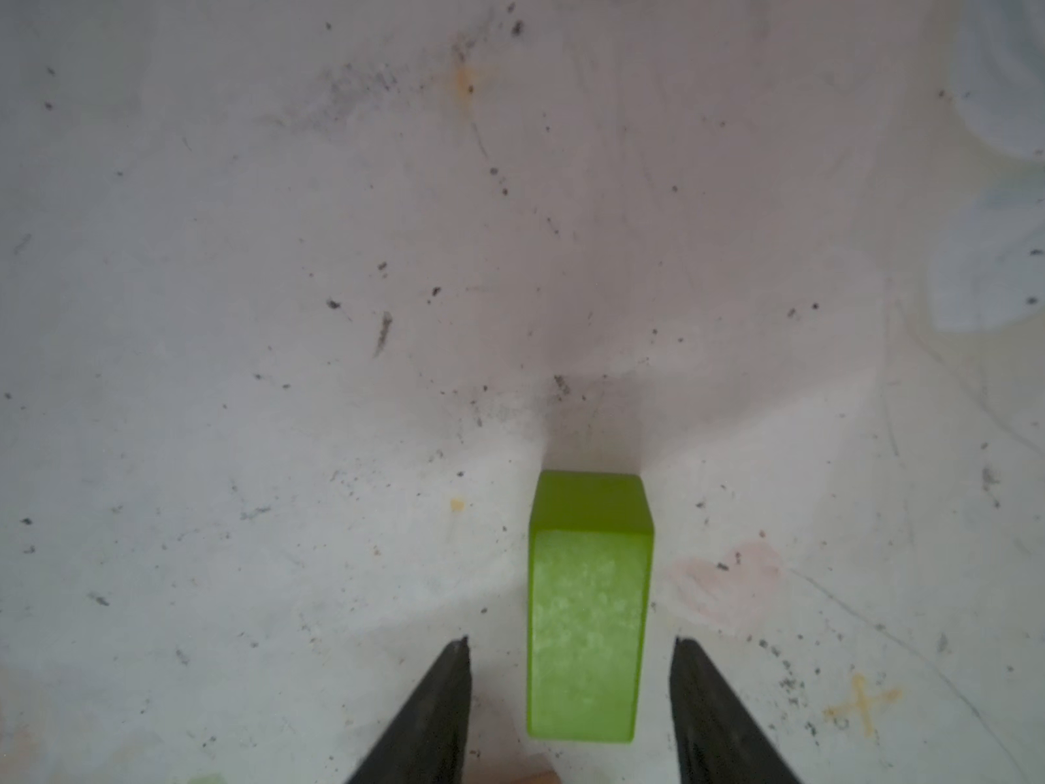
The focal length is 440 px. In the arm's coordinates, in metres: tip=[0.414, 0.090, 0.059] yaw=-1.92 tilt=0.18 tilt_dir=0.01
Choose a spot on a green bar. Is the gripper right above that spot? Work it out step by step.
Green bar: at (587, 605)
Going straight down, the gripper lands at: (569, 621)
Gap right in the picture ≈ 0.005 m
Gap up in the picture ≈ 0.005 m
Picture right, in the arm's axes = (cos(yaw), sin(yaw)) = (cos(-1.92), sin(-1.92)) = (-0.342, -0.940)
Picture up, in the arm's axes = (-sin(yaw), cos(yaw)) = (0.940, -0.342)
Move = gap right · picture right + gap up · picture up = 0.005 · (-0.342, -0.940) + 0.005 · (0.940, -0.342) = (0.003, -0.006) m
Target = tip + move = (0.414, 0.090) + (0.003, -0.006) = (0.417, 0.084) m
Length of the move = √(0.003² + (-0.006)²) = 0.007 m
Lined up (within 0.02 m)? 0.007 < 0.02, so yes
